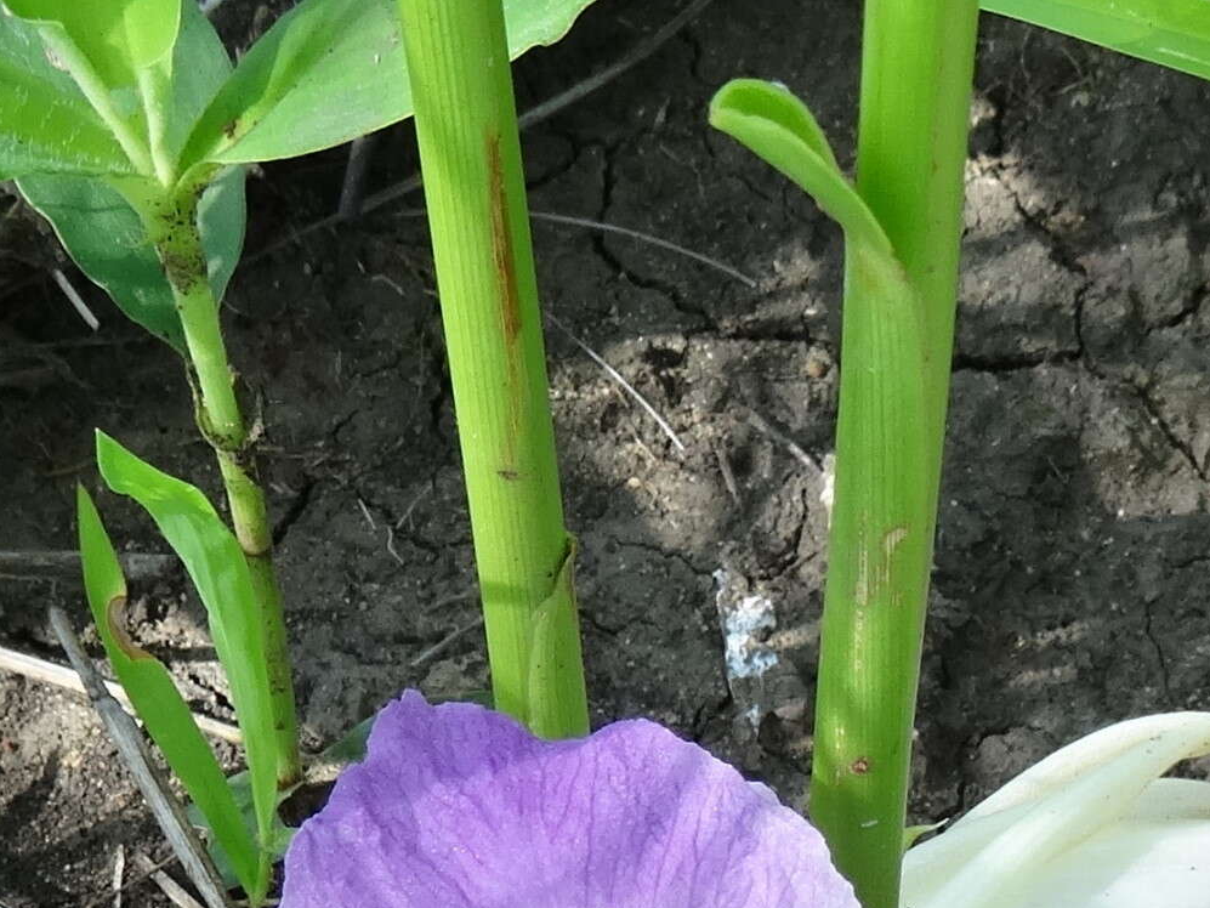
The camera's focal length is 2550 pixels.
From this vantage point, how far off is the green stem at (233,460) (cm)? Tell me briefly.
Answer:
The depth is 23.0 centimeters.
